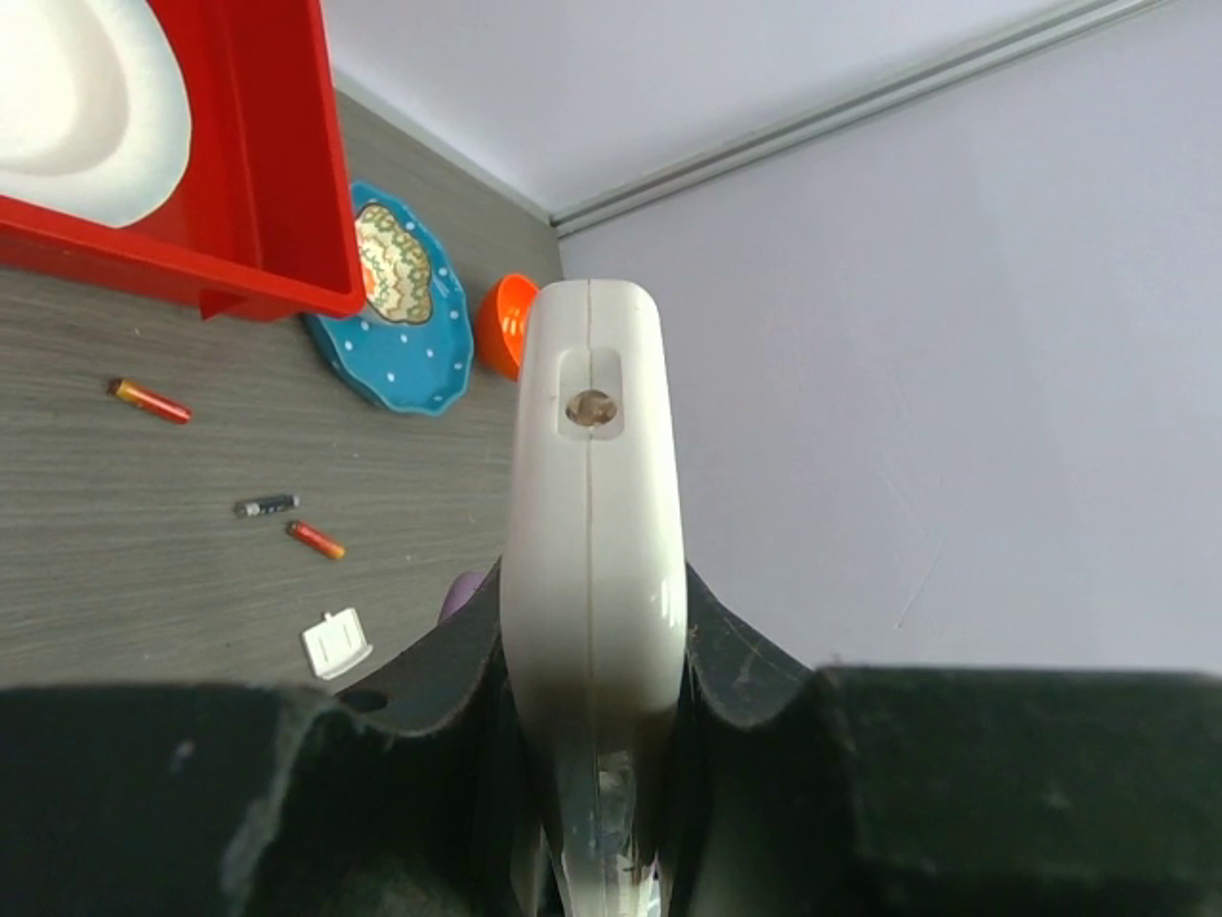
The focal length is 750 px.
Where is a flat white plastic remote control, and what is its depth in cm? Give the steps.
Location: (592, 497)
Endpoints: (499, 597), (686, 597)
Size in the image = 686 - 499 = 187 px
True size ~ 1.8 cm
Depth = focal length * true size / size in the image = 750 * 1.8 / 187 = 7.2 cm
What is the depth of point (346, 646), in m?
0.519
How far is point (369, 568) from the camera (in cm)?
55.7
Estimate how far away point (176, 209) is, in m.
0.476
